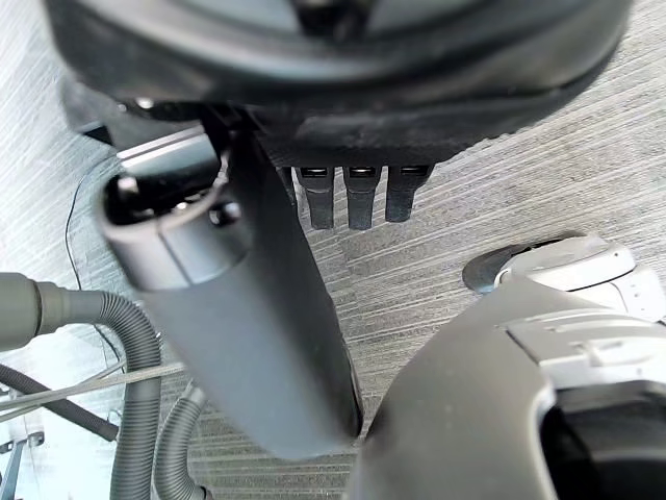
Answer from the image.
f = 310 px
Looking through the camera, pixel 160,300 is about 4.8 centimetres away.
Measured from the camera, pixel 505,210 is 57.3 centimetres away.
Measured from the camera, pixel 308,274 is 6.4 centimetres away.
The estimated depth of pixel 535,421 from the camera is 5.2 centimetres.
